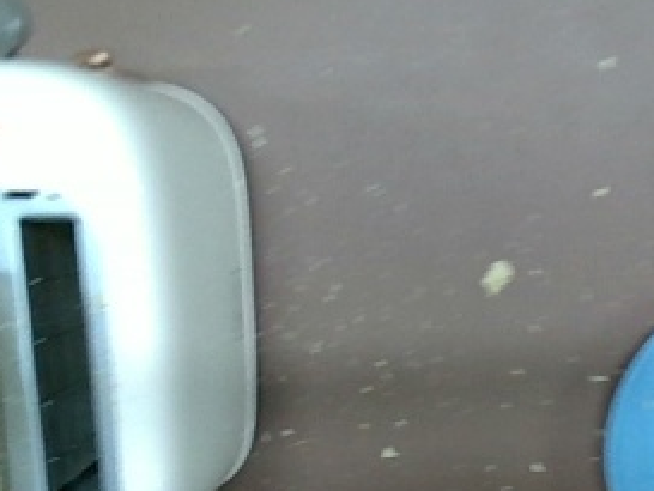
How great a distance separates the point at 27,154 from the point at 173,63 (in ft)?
0.56

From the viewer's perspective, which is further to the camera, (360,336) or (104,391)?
(360,336)

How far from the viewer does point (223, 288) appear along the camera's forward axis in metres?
0.48

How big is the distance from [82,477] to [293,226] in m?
0.19

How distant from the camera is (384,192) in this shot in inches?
21.13

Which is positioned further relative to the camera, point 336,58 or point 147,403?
point 336,58

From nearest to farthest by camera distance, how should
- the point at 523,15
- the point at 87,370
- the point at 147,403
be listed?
the point at 147,403, the point at 87,370, the point at 523,15

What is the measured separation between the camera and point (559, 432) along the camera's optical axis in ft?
1.74

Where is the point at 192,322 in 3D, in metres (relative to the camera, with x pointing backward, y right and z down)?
(-0.423, -0.058, 0.035)

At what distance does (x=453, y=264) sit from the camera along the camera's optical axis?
53.4 centimetres

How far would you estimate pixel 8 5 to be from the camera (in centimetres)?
41.2

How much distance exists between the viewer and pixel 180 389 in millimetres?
409

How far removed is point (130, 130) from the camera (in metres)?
0.40

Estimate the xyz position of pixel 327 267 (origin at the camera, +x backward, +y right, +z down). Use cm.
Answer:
(-54.4, 0.1, 1.4)

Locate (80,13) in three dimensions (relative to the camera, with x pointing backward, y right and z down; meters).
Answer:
(-0.553, -0.132, -0.124)

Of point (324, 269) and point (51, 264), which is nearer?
point (51, 264)

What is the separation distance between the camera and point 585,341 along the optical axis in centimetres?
52.6

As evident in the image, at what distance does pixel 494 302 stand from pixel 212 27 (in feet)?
0.72

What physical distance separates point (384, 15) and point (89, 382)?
253mm

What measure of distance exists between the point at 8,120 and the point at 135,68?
0.17 metres

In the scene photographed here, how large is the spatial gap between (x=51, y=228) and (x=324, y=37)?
0.656 feet

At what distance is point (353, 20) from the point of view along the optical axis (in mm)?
533

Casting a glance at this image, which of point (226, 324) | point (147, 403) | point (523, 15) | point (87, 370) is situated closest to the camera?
point (147, 403)
